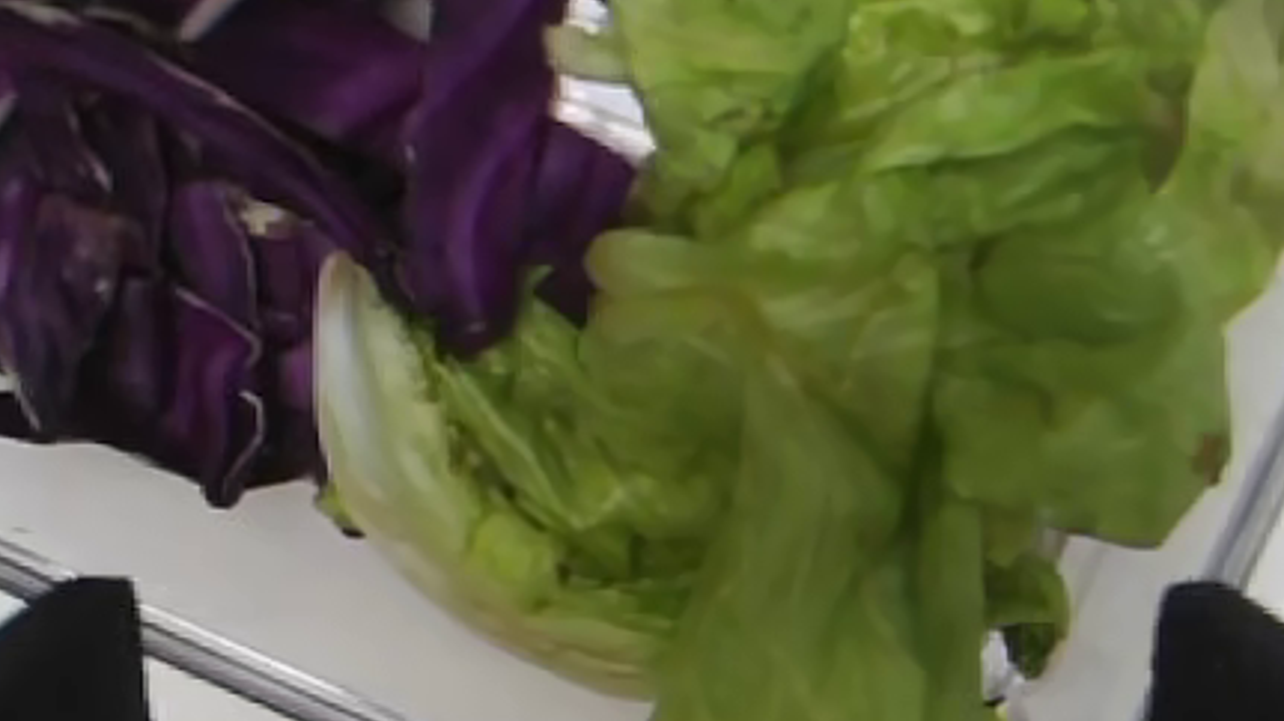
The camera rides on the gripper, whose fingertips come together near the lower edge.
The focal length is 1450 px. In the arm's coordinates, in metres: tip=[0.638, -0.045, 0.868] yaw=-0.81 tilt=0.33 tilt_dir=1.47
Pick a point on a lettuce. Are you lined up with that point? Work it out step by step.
Lettuce: pixel (942, 367)
Spot straight below the gripper: (751, 507)
Error right in the picture ≈ 0.021 m
Error up in the picture ≈ 0.018 m
Picture right, in the arm's axes = (cos(yaw), sin(yaw)) = (cos(-0.81), sin(-0.81)) = (0.689, -0.724)
Picture up, in the arm's axes = (-sin(yaw), cos(yaw)) = (0.724, 0.689)
Move = error right × picture right + error up × picture up = 0.021 × (0.689, -0.724) + 0.018 × (0.724, 0.689) = (0.028, -0.003) m
New position = tip + move = (0.638, -0.045) + (0.028, -0.003) = (0.666, -0.048) m
Distance to move = √(0.028² + (-0.003)²) = 0.028 m
Lined up (within 0.02 m)? 0.028 ≥ 0.02, so no
